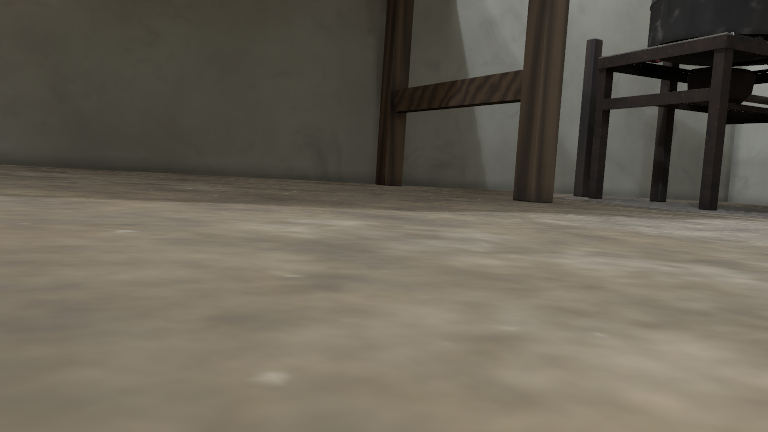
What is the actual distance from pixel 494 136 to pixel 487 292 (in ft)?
6.013

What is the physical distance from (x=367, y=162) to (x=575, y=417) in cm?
171.5

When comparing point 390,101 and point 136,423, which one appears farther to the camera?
point 390,101

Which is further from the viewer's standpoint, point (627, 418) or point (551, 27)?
point (551, 27)

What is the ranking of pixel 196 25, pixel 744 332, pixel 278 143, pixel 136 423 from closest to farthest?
pixel 136 423 → pixel 744 332 → pixel 196 25 → pixel 278 143

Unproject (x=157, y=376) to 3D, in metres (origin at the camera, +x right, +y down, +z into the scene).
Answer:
(-0.046, 0.033, 0.130)

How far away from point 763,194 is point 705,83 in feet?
3.736

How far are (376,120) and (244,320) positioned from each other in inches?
65.87

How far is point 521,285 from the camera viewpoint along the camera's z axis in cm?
26.8

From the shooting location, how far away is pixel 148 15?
4.955ft

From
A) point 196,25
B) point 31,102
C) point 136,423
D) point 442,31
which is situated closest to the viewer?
point 136,423

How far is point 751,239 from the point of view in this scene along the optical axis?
2.033ft

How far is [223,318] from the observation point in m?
0.181

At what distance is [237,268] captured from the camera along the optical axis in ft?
0.869

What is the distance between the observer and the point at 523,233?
1.708 feet

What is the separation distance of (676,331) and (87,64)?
5.010ft

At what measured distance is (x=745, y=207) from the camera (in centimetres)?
192.5

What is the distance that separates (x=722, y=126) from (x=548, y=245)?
118.5 cm

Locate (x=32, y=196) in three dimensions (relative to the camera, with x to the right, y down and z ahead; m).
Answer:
(-0.318, -0.018, 0.572)

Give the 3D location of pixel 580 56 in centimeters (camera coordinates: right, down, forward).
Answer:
(67.4, -54.7, 217.1)

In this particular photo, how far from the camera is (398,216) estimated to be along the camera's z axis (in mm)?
620

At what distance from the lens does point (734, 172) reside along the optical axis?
260.9 cm

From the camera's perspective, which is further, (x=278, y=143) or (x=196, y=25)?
(x=278, y=143)
